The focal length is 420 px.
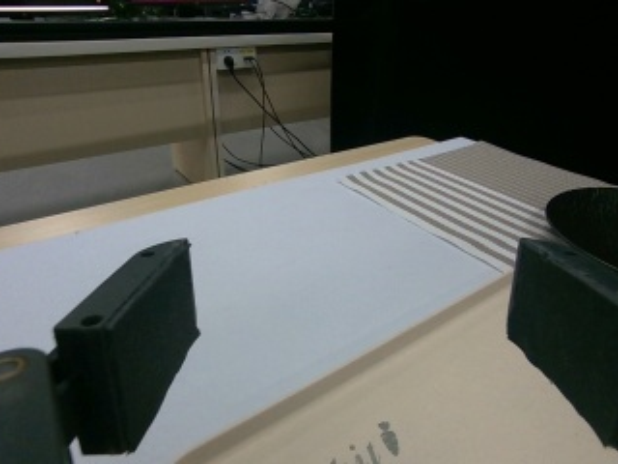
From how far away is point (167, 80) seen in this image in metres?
1.549

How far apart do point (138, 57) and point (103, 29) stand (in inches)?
5.38

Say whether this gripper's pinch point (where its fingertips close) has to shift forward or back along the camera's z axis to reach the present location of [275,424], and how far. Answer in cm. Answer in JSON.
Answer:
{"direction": "forward", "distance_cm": 11.8}

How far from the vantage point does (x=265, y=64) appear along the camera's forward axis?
173.9 centimetres

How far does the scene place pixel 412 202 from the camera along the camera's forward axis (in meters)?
0.493

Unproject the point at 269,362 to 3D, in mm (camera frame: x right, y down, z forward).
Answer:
(-26, 86, 276)

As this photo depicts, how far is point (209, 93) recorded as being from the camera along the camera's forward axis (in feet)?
5.390

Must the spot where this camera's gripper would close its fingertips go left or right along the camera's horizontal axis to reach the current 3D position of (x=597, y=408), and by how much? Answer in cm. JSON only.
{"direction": "right", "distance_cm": 3.9}

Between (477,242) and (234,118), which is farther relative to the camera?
(234,118)

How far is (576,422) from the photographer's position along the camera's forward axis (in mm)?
234

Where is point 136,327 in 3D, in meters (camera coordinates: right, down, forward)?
(-0.030, 0.016, 0.073)

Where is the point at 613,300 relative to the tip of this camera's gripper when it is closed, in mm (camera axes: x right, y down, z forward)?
(39, 4, -44)

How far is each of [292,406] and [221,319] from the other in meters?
0.098

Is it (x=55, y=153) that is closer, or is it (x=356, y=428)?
(x=356, y=428)

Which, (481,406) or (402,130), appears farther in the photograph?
(402,130)

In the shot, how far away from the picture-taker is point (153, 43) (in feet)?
4.698

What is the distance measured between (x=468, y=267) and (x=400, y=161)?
0.900ft

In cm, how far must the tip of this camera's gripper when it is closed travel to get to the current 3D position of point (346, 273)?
25.6

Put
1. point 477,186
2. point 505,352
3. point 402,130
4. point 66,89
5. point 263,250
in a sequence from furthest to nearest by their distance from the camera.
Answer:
point 66,89 → point 402,130 → point 477,186 → point 263,250 → point 505,352

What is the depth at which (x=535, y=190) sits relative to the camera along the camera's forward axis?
1.743ft

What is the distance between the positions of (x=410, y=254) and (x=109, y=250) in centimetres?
28.1

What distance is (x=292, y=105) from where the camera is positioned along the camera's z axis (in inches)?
74.56

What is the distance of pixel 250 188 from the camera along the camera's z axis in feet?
1.716

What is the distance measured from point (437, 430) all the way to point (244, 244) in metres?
0.241

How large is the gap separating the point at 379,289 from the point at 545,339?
26.3cm

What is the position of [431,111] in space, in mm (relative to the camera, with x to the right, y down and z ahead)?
(332, -327, 1125)

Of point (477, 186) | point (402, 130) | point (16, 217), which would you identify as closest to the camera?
point (477, 186)
